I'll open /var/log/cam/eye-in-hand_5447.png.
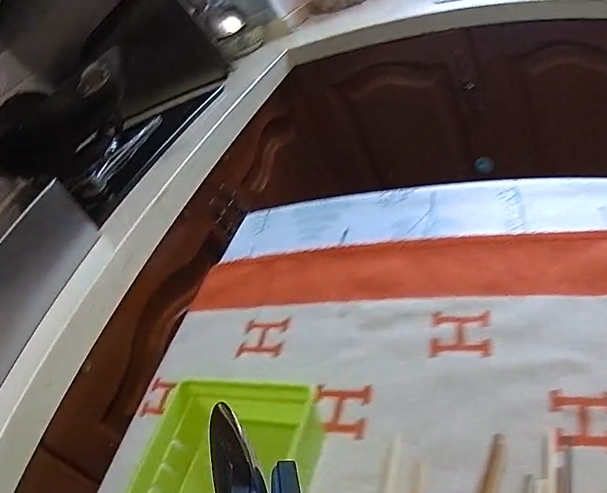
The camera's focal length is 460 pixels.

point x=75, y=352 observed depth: 38.3 centimetres
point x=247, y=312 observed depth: 44.6 centimetres
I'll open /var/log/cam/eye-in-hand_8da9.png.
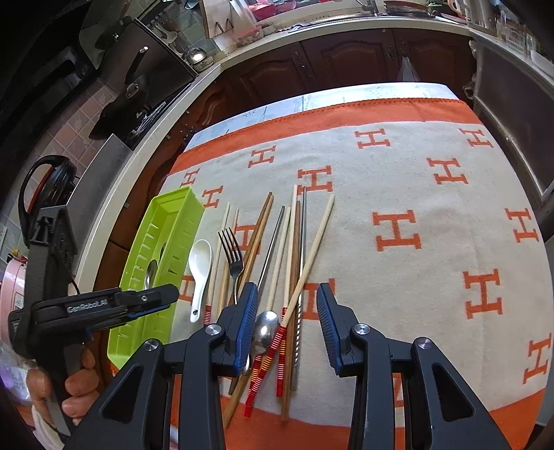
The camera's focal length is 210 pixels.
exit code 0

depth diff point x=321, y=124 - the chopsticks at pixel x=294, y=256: 9.4 centimetres
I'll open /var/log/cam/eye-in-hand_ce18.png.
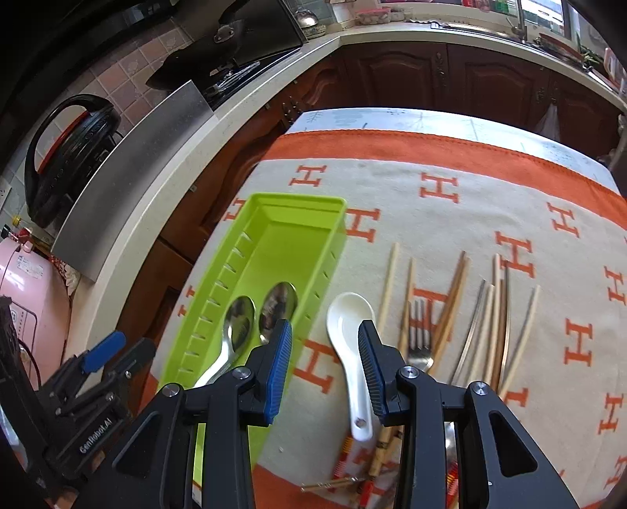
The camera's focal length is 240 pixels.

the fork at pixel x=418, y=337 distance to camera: 18.5 centimetres
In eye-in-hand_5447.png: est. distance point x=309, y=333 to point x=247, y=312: 8.4 centimetres
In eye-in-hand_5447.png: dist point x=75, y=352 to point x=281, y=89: 65.9 centimetres
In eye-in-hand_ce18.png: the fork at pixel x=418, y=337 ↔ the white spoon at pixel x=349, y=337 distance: 6.0 centimetres
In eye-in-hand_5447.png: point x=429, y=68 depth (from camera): 82.9 centimetres
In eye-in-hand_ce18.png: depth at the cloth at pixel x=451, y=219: 22.5 centimetres
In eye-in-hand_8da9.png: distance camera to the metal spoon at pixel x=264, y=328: 19.5 centimetres
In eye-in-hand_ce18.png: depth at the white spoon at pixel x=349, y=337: 20.1 centimetres
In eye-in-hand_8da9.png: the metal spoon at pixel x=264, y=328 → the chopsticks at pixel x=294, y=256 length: 8.1 centimetres
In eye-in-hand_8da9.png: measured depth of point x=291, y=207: 25.5 centimetres
